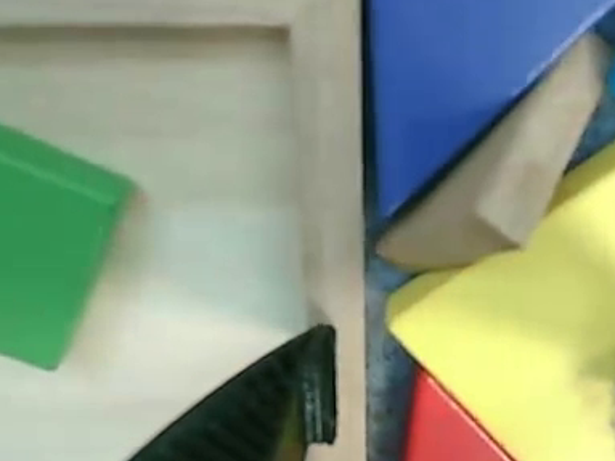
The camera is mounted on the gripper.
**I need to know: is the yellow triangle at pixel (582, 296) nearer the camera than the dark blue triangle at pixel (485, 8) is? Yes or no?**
no

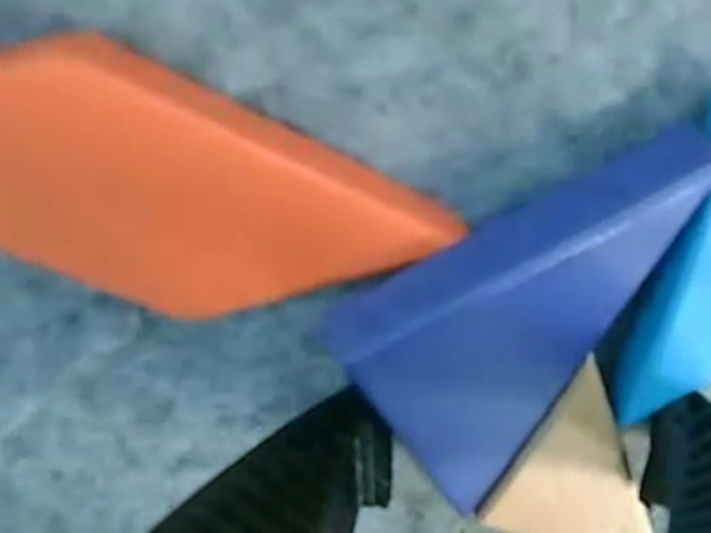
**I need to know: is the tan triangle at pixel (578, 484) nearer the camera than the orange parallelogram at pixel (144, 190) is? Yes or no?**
no

